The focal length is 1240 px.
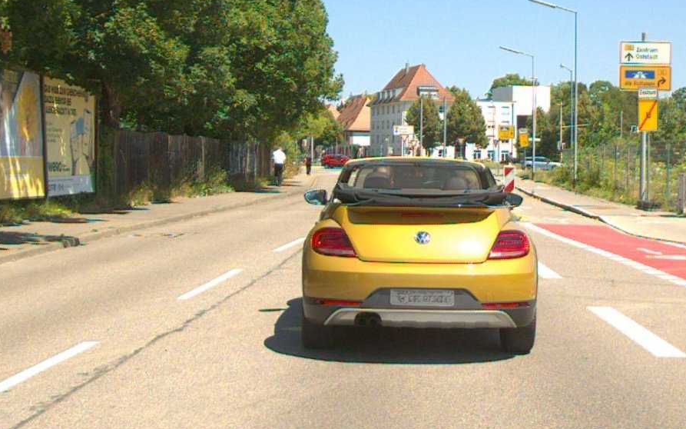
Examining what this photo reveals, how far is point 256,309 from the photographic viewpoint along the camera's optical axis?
1253cm

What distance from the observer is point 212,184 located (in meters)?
43.1

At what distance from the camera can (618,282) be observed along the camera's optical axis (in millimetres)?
15600

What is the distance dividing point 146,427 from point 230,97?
3444 cm

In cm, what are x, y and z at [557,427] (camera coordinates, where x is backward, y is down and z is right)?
(-721, 117, 124)

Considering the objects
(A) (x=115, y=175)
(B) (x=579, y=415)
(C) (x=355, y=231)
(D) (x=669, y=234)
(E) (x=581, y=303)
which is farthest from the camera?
(A) (x=115, y=175)

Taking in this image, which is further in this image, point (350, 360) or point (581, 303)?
point (581, 303)

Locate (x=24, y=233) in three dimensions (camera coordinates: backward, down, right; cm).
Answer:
(-2334, 32, -587)

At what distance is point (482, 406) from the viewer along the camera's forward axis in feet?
25.7

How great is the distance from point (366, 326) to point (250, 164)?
48505 millimetres

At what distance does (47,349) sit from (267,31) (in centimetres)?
3594

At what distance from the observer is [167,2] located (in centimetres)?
2729

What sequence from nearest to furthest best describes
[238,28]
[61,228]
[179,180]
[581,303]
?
[581,303], [61,228], [238,28], [179,180]

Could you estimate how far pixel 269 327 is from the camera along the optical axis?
1122cm

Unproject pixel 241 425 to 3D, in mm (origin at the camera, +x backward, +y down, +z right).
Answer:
(-7219, 1146, -577)

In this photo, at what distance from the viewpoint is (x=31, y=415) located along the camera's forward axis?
24.8ft

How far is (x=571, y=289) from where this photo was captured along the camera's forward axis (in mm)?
14625

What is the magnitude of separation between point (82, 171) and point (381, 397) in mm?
23275

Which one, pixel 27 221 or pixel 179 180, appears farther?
pixel 179 180

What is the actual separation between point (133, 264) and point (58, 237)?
4859mm

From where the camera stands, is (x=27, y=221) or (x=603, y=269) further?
(x=27, y=221)

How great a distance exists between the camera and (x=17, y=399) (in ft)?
26.6

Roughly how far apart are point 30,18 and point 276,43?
21.2 metres
